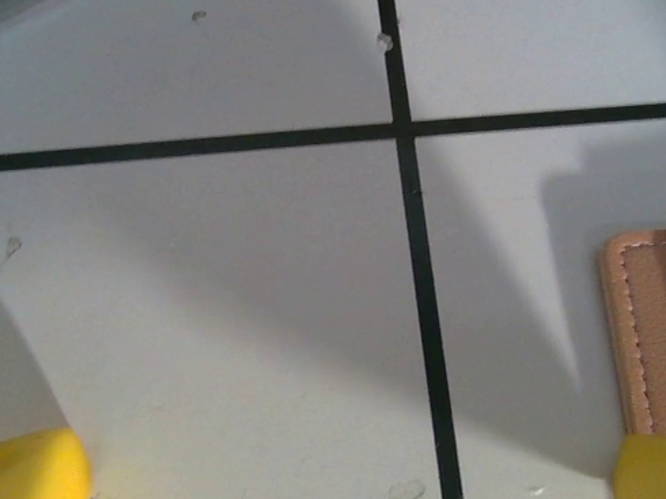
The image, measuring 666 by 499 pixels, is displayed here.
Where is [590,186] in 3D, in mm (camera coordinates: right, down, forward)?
(52, -13, 109)

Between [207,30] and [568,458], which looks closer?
[568,458]

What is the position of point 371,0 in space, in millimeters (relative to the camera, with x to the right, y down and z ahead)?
(9, -55, 120)

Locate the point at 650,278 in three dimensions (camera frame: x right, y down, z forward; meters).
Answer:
(0.061, 0.006, 0.102)

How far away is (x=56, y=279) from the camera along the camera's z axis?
10.4 cm

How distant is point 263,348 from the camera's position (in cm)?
10.0

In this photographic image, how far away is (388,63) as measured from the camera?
0.381ft

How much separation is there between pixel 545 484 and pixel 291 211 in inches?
2.72

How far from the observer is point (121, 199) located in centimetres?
10.8

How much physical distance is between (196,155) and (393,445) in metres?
0.068

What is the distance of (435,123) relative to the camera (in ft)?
0.369

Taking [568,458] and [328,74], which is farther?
[328,74]

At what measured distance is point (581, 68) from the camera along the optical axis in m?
0.116

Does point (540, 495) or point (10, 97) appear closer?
point (540, 495)

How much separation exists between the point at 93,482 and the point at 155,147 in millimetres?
65

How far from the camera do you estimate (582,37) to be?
0.118 meters

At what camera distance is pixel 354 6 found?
12.0 centimetres

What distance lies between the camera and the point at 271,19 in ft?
0.390

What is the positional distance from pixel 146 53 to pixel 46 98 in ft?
0.074

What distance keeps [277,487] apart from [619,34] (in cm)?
11.8

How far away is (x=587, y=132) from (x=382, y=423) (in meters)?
0.073
